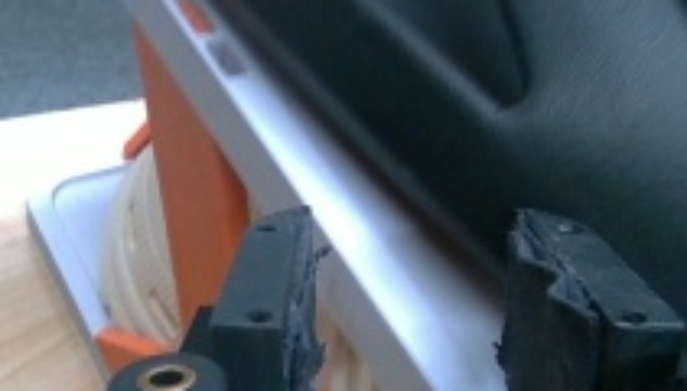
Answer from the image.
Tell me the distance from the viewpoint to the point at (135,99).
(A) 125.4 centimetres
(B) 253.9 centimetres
(A)
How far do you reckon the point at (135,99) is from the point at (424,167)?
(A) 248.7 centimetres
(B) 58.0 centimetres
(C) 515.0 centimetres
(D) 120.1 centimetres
(D)
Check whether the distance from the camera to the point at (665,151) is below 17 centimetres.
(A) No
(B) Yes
(B)
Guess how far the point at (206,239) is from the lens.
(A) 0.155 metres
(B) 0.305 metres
(A)
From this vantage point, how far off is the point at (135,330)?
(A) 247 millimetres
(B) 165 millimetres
(A)
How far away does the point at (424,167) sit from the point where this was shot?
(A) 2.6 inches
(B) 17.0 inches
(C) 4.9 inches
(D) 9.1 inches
(C)
